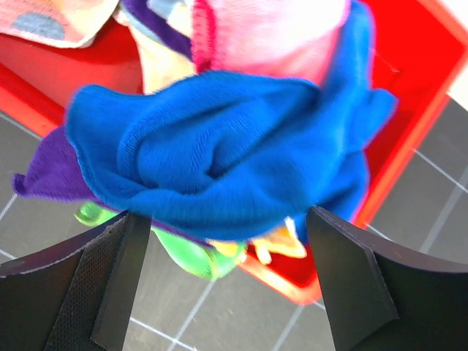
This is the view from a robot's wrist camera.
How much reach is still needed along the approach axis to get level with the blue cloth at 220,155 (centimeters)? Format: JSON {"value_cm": 2.3}
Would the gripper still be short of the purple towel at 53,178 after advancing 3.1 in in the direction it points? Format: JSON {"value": false}
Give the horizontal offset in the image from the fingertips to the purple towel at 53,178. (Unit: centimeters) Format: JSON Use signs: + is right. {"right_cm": -12.2}
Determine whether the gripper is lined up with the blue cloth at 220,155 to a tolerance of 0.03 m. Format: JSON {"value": true}
